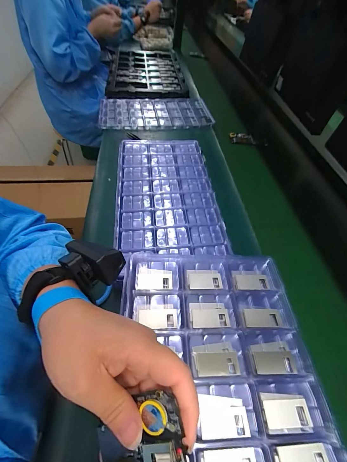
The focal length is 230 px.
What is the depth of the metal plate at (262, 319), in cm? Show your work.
Edge pixels: (243, 318), (281, 318)
Actual size ~ 4.6 cm
Size in pixels = 281 - 243 = 38 px
Depth = focal length * actual size / size in pixels = 230 * 4.6 / 38 = 27.8 cm
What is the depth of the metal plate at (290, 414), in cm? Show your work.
Edge pixels: (265, 415), (309, 413)
Actual size ~ 4.2 cm
Size in pixels = sqrt((309 - 265)**2 + (415 - 413)**2) = 44 px
Depth = focal length * actual size / size in pixels = 230 * 4.2 / 44 = 22.0 cm
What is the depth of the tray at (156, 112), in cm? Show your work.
Edge pixels: (99, 114), (211, 114)
Actual size ~ 39.7 cm
Size in pixels = 211 - 99 = 112 px
Depth = focal length * actual size / size in pixels = 230 * 39.7 / 112 = 81.5 cm
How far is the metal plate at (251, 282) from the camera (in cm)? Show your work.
Edge pixels: (234, 282), (267, 281)
Actual size ~ 4.5 cm
Size in pixels = sqrt((267 - 234)**2 + (282 - 281)**2) = 33 px
Depth = focal length * actual size / size in pixels = 230 * 4.5 / 33 = 31.4 cm
